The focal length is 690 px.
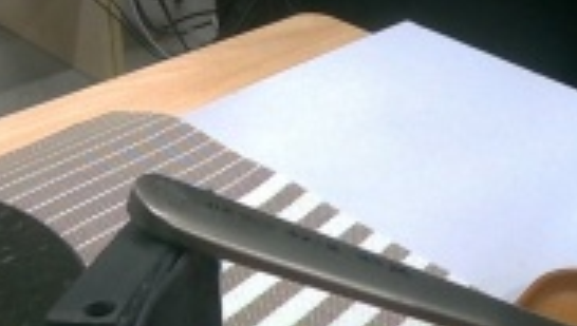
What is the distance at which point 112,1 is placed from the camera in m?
1.593

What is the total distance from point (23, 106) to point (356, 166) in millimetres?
1364

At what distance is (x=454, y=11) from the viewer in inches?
49.22

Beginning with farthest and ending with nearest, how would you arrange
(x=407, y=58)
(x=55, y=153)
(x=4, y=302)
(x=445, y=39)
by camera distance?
1. (x=445, y=39)
2. (x=407, y=58)
3. (x=55, y=153)
4. (x=4, y=302)

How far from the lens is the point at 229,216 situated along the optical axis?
85 millimetres

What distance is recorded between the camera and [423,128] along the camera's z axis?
0.439m

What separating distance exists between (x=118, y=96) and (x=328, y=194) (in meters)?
0.189

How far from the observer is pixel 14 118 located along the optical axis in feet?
1.493

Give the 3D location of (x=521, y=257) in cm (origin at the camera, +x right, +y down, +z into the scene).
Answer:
(11.8, 4.8, 33.6)

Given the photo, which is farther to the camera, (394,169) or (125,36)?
(125,36)

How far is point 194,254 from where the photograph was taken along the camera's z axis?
0.276ft

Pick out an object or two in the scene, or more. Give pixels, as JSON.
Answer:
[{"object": "handle", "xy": [315, 257]}]

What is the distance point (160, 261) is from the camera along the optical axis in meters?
0.078

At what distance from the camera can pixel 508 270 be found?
32.6 cm

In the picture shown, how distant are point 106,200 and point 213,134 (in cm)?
8.4

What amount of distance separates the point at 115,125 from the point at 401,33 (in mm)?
255

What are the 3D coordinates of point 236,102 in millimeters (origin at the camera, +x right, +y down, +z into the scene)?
(-32, -38, 448)

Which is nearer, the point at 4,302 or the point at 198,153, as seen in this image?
the point at 4,302
